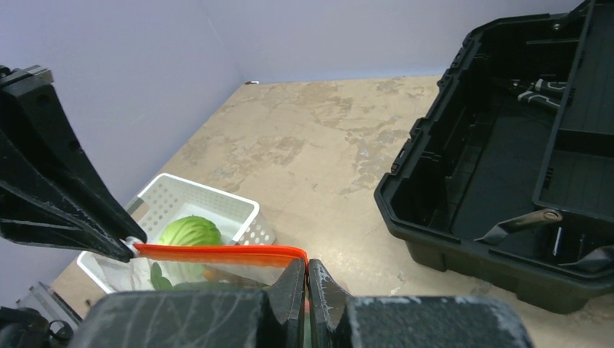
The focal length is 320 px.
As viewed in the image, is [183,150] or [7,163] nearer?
[7,163]

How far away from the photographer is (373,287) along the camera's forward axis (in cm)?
39.8

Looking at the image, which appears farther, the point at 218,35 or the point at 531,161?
the point at 218,35

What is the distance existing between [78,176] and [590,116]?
41.8 cm

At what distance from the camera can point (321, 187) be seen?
1.814 feet

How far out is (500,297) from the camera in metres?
0.339

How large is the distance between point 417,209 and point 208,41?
794mm

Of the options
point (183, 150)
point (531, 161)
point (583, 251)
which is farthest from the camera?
point (183, 150)

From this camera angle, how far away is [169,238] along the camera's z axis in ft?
1.551

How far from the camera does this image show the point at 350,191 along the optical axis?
521 mm

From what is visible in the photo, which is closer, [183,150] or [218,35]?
[183,150]

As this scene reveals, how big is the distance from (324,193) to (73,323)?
0.499 metres

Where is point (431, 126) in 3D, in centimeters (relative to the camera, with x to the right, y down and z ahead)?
(15.3, -6.6, 40.3)

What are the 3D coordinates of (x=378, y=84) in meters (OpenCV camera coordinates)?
(0.148, -0.211, 0.708)

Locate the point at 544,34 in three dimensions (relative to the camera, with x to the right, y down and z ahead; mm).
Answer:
(358, -221, 478)

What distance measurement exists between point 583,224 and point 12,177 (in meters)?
0.367

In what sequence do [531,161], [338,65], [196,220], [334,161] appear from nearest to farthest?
1. [531,161]
2. [196,220]
3. [334,161]
4. [338,65]

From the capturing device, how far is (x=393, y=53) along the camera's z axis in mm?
685

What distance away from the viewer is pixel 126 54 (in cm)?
73.5

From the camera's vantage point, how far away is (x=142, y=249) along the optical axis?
21.9 centimetres

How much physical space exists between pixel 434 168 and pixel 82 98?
0.735 metres

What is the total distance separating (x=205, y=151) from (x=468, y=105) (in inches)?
23.58

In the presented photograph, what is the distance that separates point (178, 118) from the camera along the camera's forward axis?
86.3 cm
